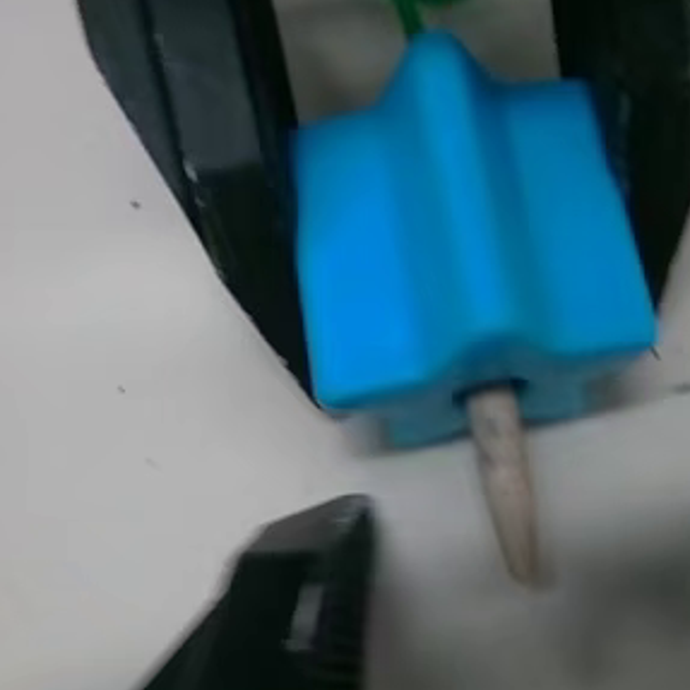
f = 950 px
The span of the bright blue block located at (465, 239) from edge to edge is 3.1 cm.
